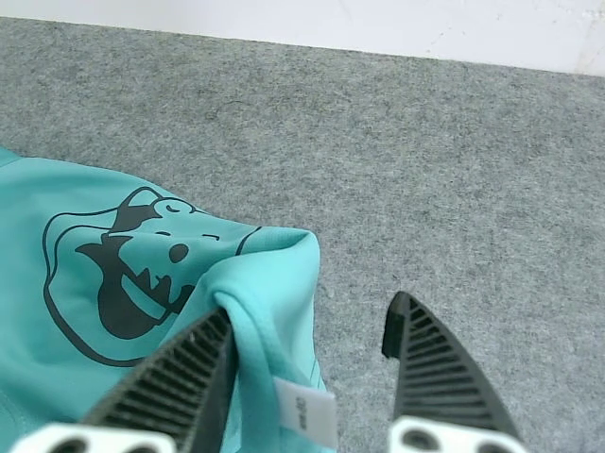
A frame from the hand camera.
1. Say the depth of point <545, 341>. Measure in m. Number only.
0.253
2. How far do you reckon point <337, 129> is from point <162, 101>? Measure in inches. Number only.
5.5
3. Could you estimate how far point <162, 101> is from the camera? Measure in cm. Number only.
33.9
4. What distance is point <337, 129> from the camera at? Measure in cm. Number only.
33.0
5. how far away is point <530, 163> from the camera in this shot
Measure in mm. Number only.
319
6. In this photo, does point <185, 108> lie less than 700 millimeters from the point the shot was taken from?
yes
